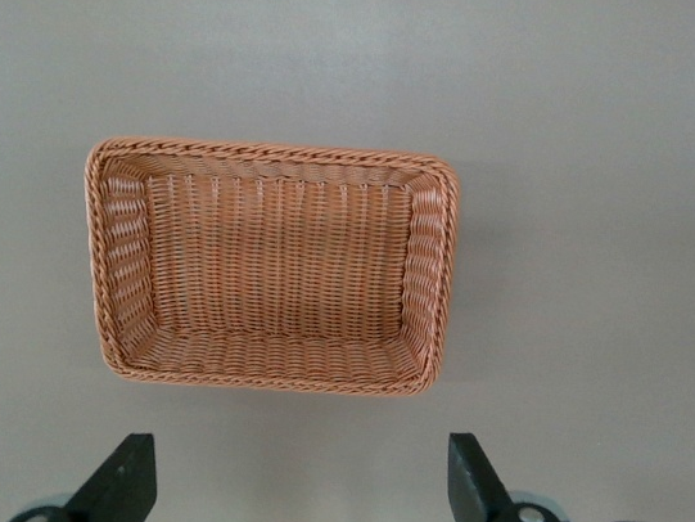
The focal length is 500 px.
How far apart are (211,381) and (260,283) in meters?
0.11

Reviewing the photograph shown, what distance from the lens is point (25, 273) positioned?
527mm

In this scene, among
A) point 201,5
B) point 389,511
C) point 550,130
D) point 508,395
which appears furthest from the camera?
point 389,511

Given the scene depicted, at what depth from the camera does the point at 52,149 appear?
0.49 m

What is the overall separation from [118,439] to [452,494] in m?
0.55

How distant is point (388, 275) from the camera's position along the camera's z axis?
532 mm

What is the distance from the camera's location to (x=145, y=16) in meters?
0.46

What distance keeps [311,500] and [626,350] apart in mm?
410

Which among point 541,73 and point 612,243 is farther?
point 612,243

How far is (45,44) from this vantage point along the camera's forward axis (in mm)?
468

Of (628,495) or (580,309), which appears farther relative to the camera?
(628,495)

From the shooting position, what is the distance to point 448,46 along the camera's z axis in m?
0.48

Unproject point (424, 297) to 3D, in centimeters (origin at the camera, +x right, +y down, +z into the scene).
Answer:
(7.7, 3.7, 50.3)

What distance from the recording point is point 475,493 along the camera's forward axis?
120 millimetres

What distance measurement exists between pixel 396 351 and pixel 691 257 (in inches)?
13.14

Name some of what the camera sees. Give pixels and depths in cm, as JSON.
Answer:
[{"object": "brown basket", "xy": [266, 151], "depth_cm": 44.3}]

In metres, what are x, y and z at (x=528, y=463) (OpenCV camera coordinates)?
(0.218, 0.244, 0.605)

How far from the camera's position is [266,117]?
49.2 cm
